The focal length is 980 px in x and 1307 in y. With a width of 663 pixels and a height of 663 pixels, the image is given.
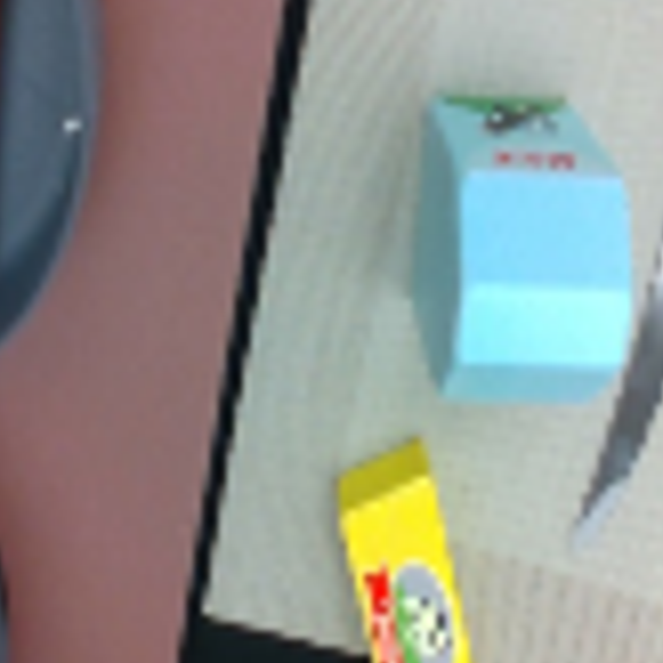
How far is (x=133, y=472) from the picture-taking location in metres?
0.374

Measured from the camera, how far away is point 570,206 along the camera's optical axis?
30.6 centimetres

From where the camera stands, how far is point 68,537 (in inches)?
14.92

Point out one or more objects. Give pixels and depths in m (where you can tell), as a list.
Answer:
- yellow block [408,602]: 0.386 m
- carton [537,246]: 0.305 m
- grey pot [60,238]

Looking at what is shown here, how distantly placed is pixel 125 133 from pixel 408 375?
126 mm

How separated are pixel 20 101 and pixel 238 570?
159 mm

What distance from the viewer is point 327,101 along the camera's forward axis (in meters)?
0.357

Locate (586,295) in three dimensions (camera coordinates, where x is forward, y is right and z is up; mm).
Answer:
(305, 78, 8)

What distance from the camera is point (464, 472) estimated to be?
39.0 cm

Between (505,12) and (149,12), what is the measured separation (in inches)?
4.85

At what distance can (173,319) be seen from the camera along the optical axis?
362mm

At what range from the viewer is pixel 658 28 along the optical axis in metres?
0.356

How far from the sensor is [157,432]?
0.371 meters

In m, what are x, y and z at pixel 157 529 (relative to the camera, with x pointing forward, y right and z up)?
(0.379, -0.068, -0.058)

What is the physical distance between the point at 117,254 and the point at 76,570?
98mm
